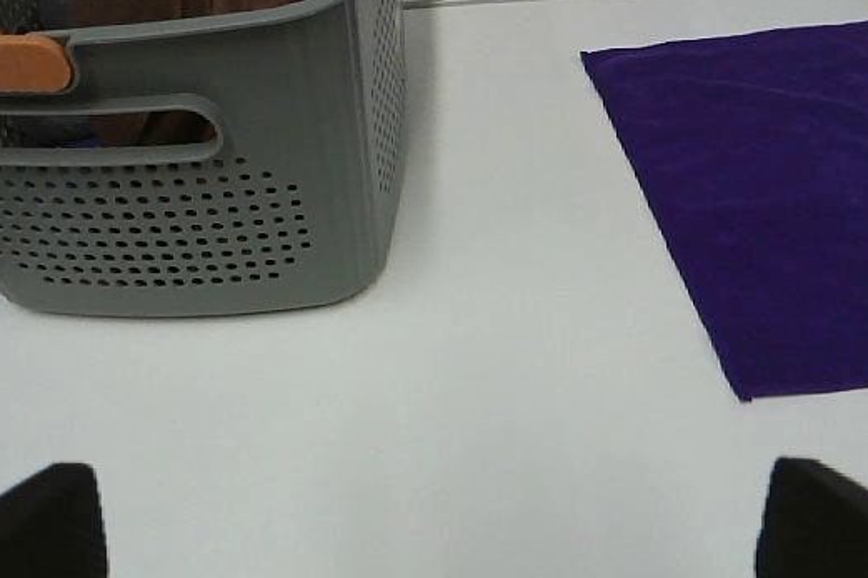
How far must the jaws travel forward to reach the level of the grey basket at (187, 159)? Use mm.
269
Tell me the sideways distance I'd have to cover to line up with the grey basket at (187, 159). Use mm. Count left as positive.
+106
